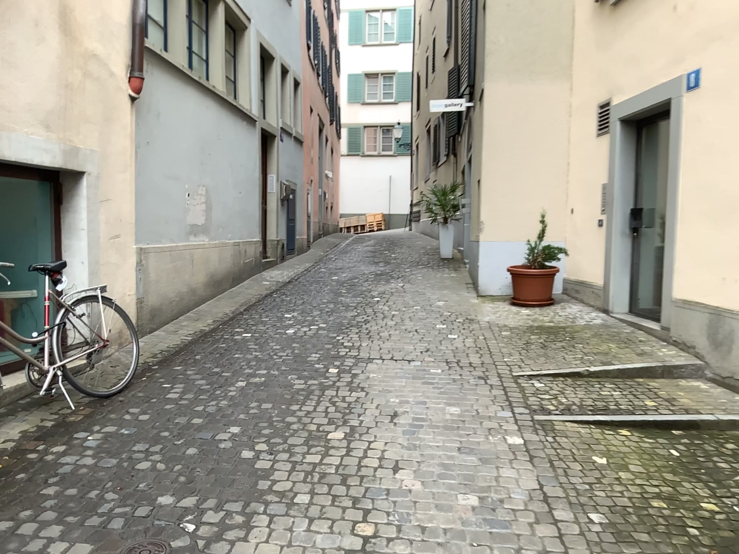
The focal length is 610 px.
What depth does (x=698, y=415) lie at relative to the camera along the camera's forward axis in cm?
389

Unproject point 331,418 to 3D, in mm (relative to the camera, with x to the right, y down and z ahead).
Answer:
(-192, 862, 3750)

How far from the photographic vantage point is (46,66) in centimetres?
411

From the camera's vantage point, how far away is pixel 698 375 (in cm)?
474

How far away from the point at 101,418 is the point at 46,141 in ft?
6.21

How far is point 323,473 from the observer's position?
3.04 metres

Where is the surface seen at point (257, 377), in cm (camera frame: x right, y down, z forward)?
(-79, 75, 457)

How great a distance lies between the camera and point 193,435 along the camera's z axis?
349cm

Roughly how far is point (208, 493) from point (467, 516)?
3.90ft

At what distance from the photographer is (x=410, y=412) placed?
3.86 m

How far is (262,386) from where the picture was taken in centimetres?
436

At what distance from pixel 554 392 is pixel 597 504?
4.97 ft

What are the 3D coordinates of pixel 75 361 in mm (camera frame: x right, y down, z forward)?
(-1862, 539, 3967)

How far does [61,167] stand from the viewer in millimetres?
4289

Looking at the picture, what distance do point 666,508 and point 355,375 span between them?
2.34 metres

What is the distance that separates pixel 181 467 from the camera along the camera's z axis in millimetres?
3102

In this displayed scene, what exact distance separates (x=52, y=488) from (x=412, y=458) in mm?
1743
